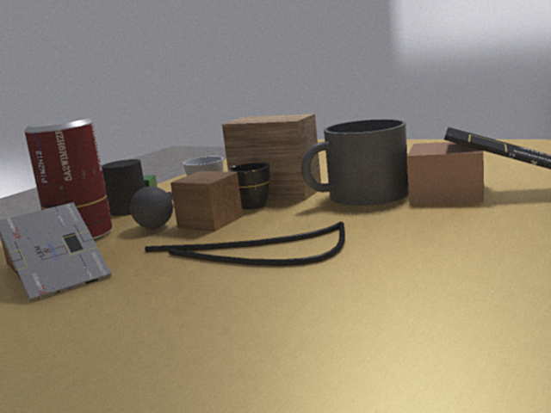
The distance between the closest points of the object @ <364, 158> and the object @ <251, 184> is 4 cm.
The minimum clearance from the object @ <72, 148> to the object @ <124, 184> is 4 cm.
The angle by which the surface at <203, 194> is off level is 90 deg.
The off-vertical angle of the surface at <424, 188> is 0 deg.
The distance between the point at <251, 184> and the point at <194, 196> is 8 cm.
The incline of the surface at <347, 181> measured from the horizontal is 90 deg.
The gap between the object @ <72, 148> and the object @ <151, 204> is 2 cm.
